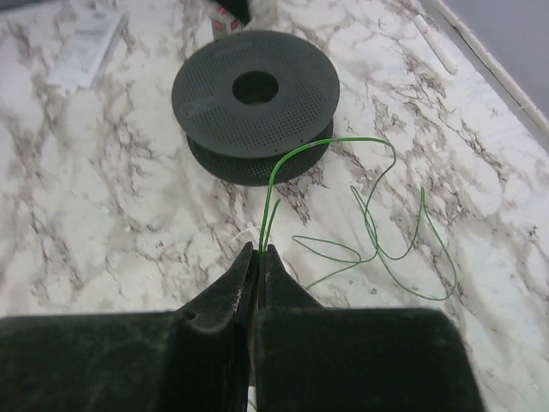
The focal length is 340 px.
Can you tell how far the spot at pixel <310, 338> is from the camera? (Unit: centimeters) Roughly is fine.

Its depth is about 3cm.

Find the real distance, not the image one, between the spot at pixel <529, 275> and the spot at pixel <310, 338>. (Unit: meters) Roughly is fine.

Roughly 0.43m in a straight line.

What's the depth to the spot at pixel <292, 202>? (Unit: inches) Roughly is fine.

Depth: 16in.

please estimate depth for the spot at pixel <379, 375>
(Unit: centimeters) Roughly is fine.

3cm from the camera.

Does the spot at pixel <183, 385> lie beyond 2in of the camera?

no

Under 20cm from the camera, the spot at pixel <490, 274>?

no

